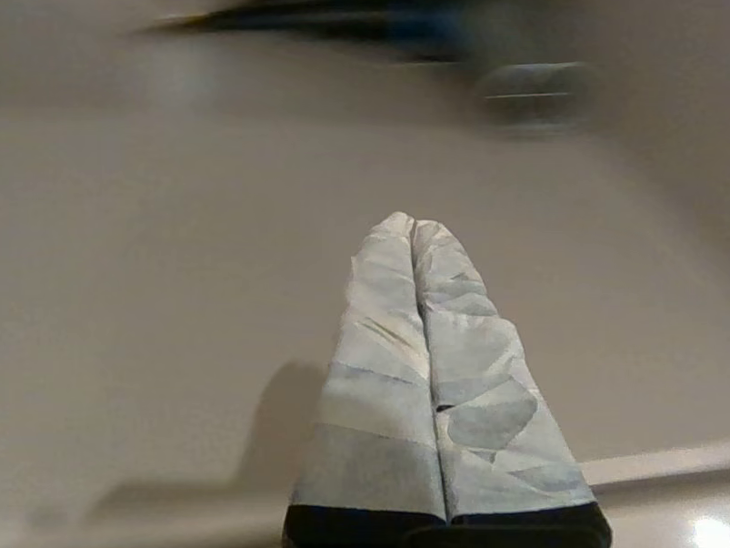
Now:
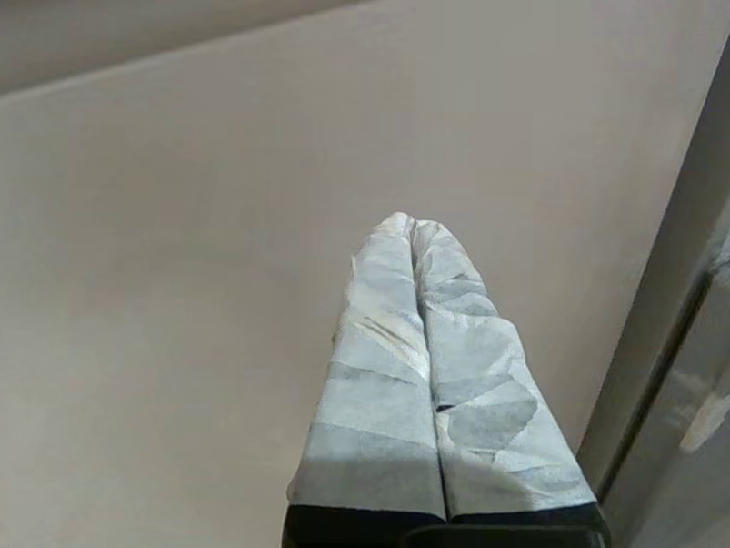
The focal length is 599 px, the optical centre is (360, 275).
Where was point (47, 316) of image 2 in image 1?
out of view
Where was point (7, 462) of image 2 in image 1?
out of view
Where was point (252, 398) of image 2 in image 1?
out of view
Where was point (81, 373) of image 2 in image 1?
out of view
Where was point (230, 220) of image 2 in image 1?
out of view
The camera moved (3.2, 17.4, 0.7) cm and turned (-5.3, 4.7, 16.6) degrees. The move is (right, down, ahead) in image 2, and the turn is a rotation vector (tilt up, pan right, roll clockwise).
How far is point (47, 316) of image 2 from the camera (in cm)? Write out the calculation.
In image 1: out of view, so can't triangulate
Depth ≈ 26.2 cm
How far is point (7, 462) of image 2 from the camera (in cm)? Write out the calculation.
In image 1: out of view, so can't triangulate
Depth ≈ 29.3 cm
